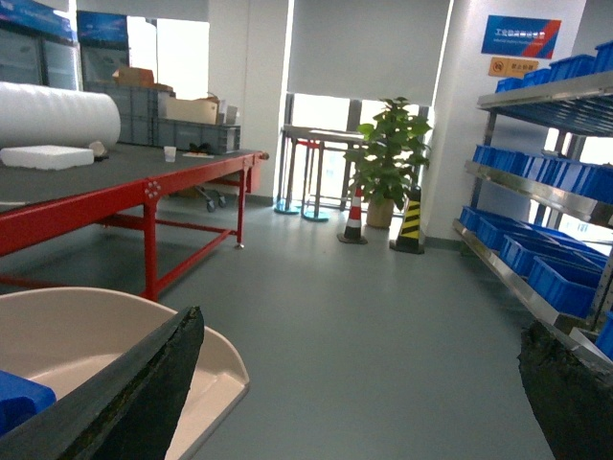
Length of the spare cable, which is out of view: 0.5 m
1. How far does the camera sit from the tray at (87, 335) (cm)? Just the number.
28.5
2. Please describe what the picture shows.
The picture shows an indoor work area with a grey floor, a long red-framed table on the left, a leafy green plant and two striped cones near the windows, and shelves of blue bins on the right.
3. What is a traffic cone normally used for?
A traffic cone is normally used to mark hazards or to direct people and vehicles away from an area.
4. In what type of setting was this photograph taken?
An indoor workshop or industrial workspace
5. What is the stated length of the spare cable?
0.5 m
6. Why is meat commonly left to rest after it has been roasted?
Resting allows the meat to retain more of its juices when it is carved.
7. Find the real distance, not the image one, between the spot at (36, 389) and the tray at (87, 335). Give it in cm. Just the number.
8.1
